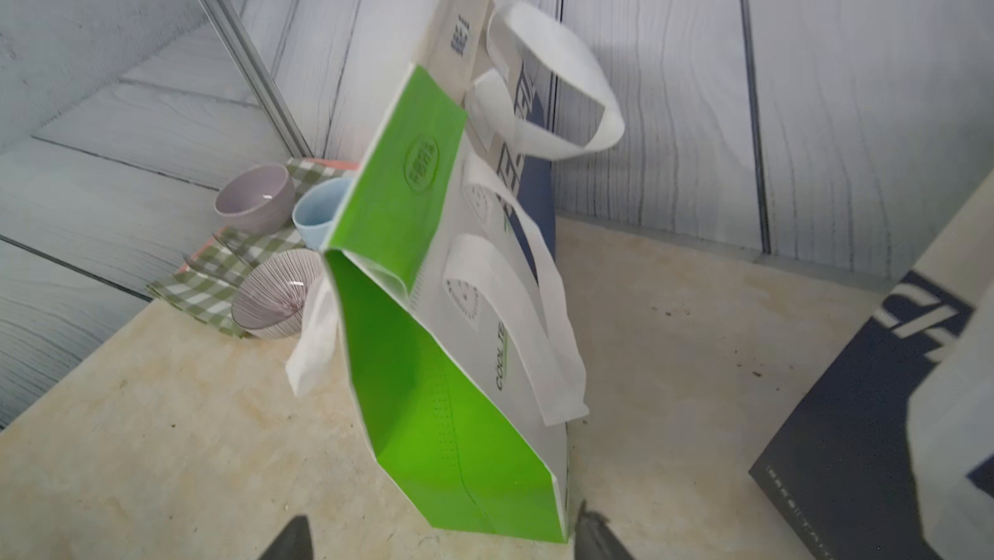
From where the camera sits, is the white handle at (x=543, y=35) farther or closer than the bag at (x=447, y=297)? farther
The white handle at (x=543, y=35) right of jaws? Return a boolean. true
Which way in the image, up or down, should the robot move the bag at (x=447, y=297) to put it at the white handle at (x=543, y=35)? up
